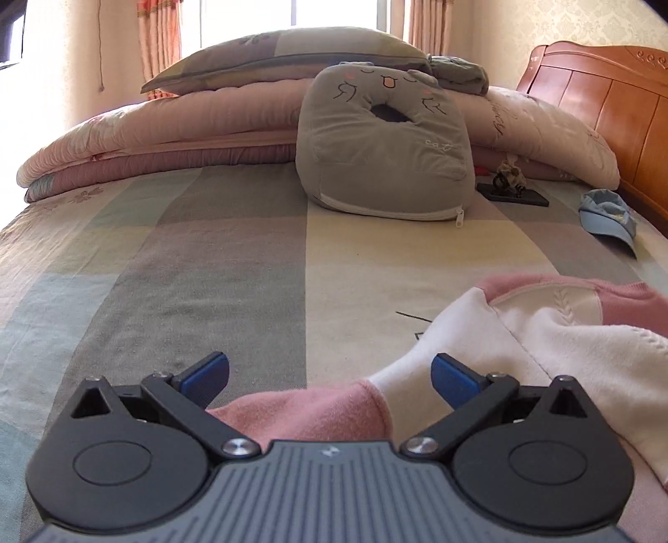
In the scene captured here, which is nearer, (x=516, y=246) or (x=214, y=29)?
(x=516, y=246)

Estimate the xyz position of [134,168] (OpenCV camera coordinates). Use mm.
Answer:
(-491, -283, 627)

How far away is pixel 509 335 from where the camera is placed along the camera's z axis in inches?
9.92

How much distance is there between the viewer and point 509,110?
590 mm

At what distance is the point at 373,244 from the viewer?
387 millimetres

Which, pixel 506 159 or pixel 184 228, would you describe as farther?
pixel 506 159

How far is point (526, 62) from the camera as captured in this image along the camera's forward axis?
46.29 inches

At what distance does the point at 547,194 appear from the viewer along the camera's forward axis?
60.1cm

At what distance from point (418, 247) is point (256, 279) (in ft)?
0.675

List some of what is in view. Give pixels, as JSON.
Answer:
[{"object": "wooden headboard", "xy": [606, 109]}]

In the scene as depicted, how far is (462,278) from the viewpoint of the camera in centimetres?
34.2

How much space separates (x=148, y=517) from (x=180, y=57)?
2461 millimetres

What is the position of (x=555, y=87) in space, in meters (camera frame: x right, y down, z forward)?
(1.073, -0.930, 0.964)

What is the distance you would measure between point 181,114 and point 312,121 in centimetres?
33.2

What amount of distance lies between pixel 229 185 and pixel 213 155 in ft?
0.518

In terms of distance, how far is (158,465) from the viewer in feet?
0.153

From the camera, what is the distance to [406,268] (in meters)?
0.351

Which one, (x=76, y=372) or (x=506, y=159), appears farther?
(x=506, y=159)
